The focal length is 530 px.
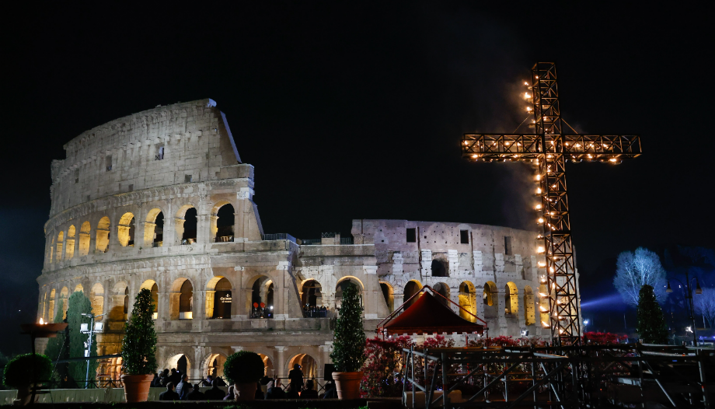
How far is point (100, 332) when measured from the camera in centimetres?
2798

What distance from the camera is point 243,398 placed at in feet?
38.6

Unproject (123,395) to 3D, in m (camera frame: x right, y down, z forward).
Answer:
(-6.31, 5.14, 14.33)

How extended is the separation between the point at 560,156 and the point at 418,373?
12.2 meters

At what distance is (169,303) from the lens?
1065 inches

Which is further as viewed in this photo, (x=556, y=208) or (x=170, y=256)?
(x=170, y=256)

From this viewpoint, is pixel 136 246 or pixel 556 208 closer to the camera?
pixel 556 208

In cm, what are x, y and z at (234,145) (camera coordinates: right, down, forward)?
(-637, -303, 2752)

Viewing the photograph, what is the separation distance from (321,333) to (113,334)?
11.4m

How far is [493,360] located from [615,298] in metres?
77.5

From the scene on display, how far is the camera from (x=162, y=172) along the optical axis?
28.3 m

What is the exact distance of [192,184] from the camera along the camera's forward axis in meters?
27.4

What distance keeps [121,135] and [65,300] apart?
1035cm

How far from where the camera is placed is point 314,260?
2772 cm

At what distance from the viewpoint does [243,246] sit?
86.8 ft

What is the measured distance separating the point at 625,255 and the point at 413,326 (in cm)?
5601

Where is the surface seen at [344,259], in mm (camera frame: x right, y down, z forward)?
(-665, 2842, 27594)

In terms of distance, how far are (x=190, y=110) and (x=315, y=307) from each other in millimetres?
12635

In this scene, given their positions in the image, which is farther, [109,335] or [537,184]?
[109,335]

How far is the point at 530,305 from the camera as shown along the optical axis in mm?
36000

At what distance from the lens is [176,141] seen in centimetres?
2814

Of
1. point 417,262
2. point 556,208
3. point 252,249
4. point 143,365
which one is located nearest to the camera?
point 143,365

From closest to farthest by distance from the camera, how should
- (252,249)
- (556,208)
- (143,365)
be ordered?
1. (143,365)
2. (556,208)
3. (252,249)
